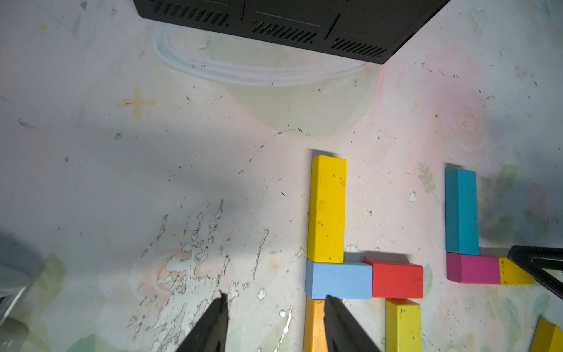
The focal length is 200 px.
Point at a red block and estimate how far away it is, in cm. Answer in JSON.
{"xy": [397, 277], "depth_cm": 19.0}
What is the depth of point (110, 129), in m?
0.154
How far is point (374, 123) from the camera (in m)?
0.218
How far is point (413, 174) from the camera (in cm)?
22.5
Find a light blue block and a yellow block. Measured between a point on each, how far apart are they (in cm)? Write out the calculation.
Light blue block: at (343, 280), depth: about 17.5 cm
Yellow block: at (325, 251), depth: about 17.4 cm
Gap across the image: about 2.9 cm
Depth gap = 17.5 - 17.4 = 0.1 cm
Straight-line distance = sqrt(gap across the image^2 + depth gap^2) = sqrt(2.9^2 + 0.1^2) = 2.9 cm
